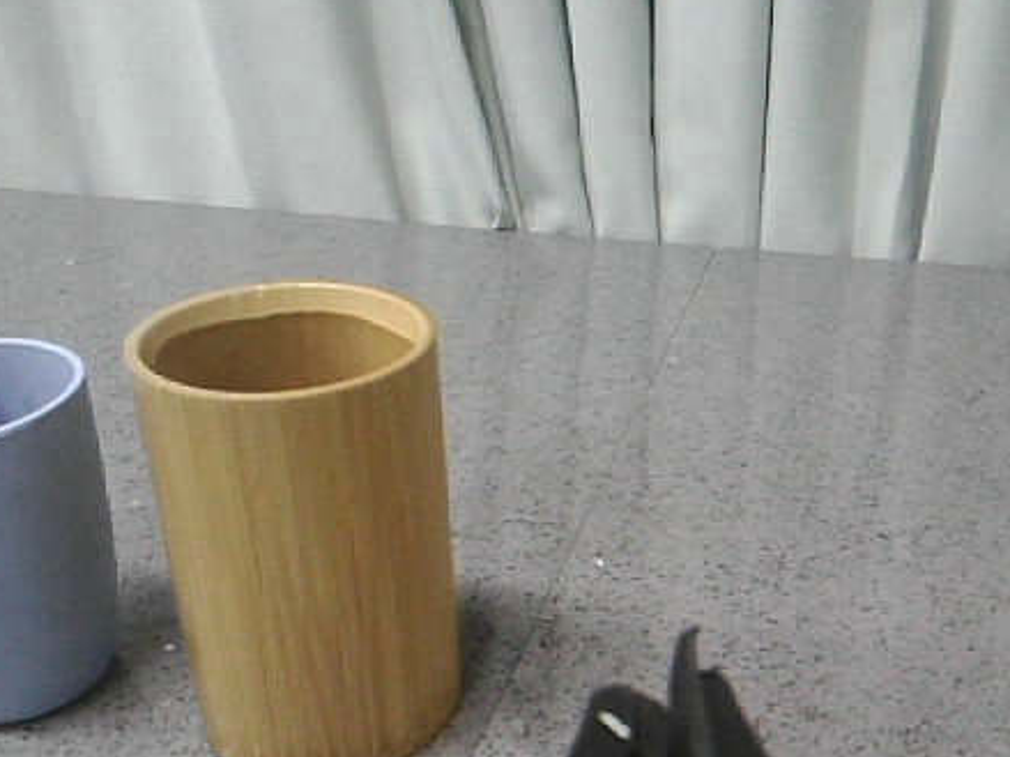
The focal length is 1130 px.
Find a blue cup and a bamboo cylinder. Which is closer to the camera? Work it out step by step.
Blue cup: at (12, 518), depth: about 32.6 cm
Bamboo cylinder: at (334, 422), depth: about 28.8 cm
Depths: 28.8 < 32.6
Closer: bamboo cylinder
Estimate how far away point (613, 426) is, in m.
0.550
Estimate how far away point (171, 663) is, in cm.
38.9
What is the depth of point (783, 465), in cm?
51.7
